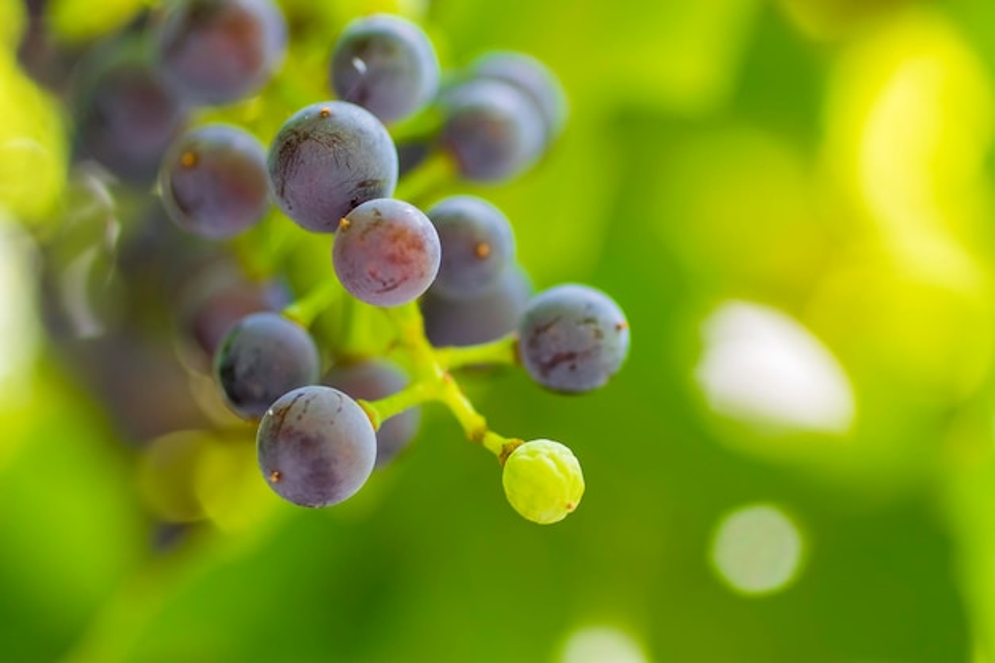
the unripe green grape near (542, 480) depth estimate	16.2 centimetres.
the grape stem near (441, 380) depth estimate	17.9 centimetres.
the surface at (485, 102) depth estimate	20.6 centimetres.
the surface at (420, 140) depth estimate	21.2 centimetres.
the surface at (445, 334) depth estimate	20.9 centimetres.
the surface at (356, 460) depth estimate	16.6 centimetres.
